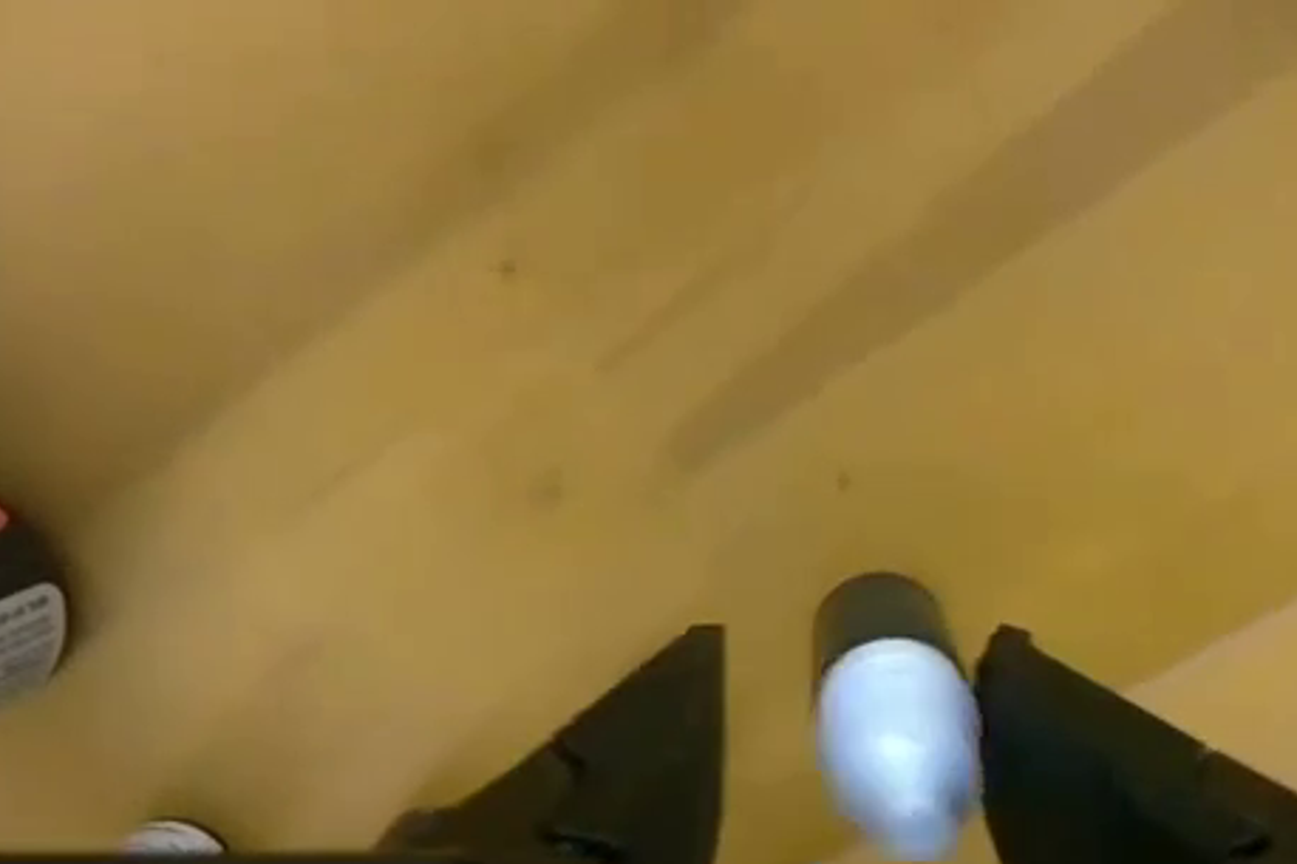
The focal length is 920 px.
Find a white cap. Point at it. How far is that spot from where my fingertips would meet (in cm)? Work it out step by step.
Where the fingertips would meet: at (868, 678), depth ≈ 11.0 cm
White cap: at (899, 706), depth ≈ 9.6 cm
Ahead = object depth - fingertip depth = 9.6 - 11.0 = -1.4 cm
Right of the fingertips ≈ 0.2 cm
Down from the fingertips ≈ 0.1 cm
Total distance = sqrt(ahead^2 + right^2 + down^2) = sqrt((-1.4)^2 + 0.2^2 + 0.1^2) = 1.4 cm
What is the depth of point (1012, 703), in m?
0.09
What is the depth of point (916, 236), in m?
0.12
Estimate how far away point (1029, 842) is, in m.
0.09
